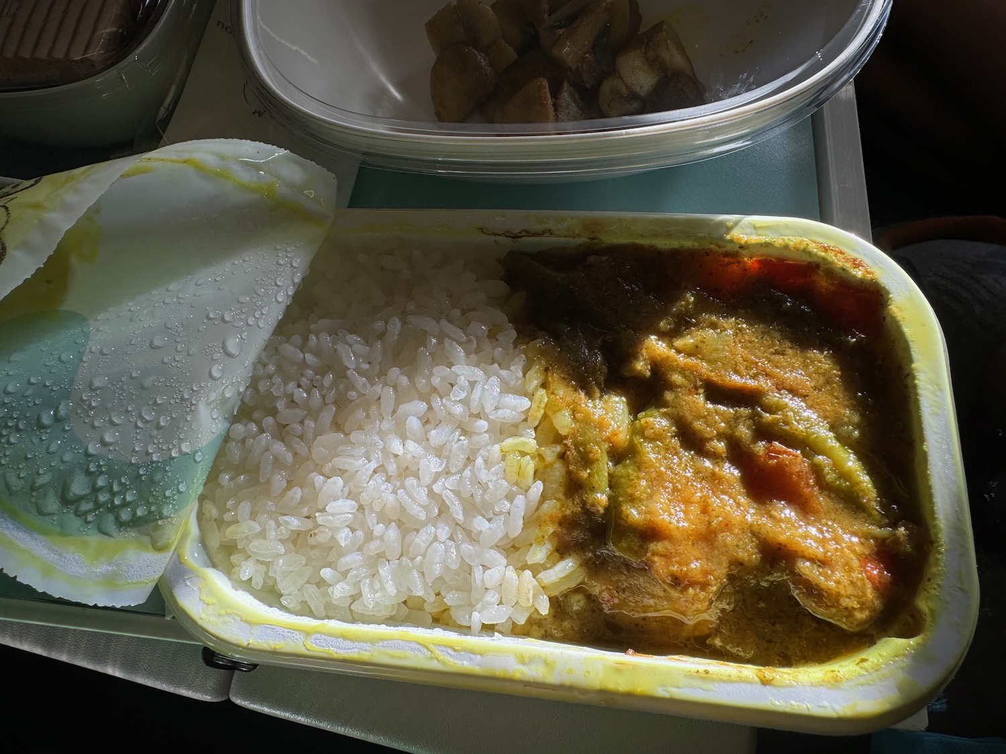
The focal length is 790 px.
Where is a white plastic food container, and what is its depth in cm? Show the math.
Location: (638, 675)
Endpoints: (167, 572), (964, 494)
Apparent span = sqrt((964 - 167)^2 + (572 - 494)^2) = 801 px
Physical span: about 14.6 cm
Depth = focal length * physical span / apparent span = 790 * 14.6 / 801 = 14.4 cm
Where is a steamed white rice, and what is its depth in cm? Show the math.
Location: (390, 452)
Endpoints: (387, 621), (394, 250)
Apparent span = sqrt((394 - 387)^2 + (621 - 250)^2) = 371 px
Physical span: about 8.0 cm
Depth = focal length * physical span / apparent span = 790 * 8.0 / 371 = 17.0 cm
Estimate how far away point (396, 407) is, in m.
0.18
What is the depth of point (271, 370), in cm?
18.0
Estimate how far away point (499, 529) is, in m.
0.16
